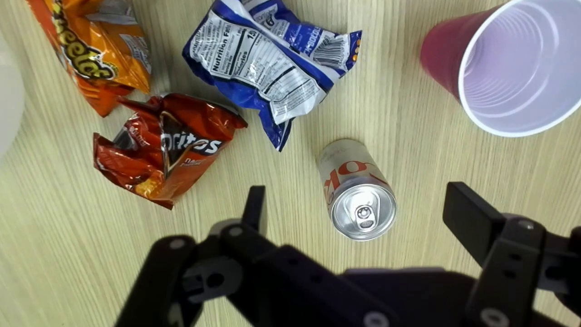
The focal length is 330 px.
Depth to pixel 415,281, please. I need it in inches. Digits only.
3.5
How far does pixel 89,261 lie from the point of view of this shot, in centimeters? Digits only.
41.4
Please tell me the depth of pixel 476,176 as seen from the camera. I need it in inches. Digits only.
14.8
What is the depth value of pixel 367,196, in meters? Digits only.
0.265
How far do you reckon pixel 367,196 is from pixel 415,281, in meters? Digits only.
0.179
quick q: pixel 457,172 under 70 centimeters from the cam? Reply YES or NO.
YES.
